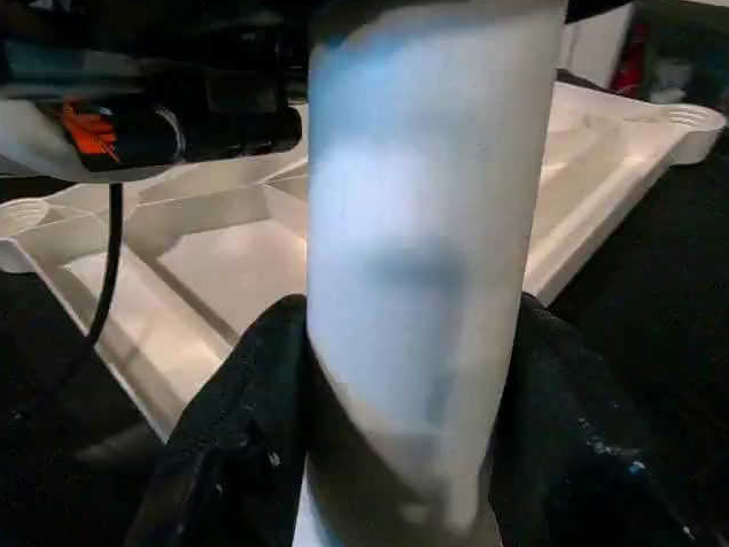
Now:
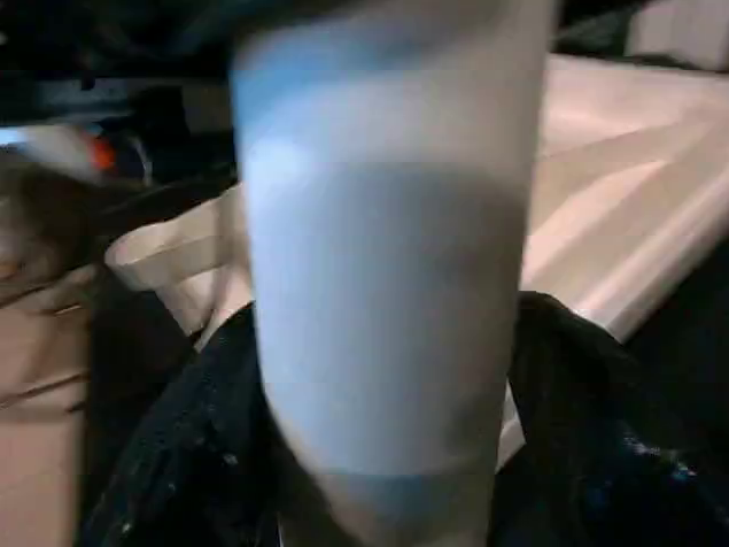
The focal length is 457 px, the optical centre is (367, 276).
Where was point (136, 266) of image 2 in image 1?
[15, 236]
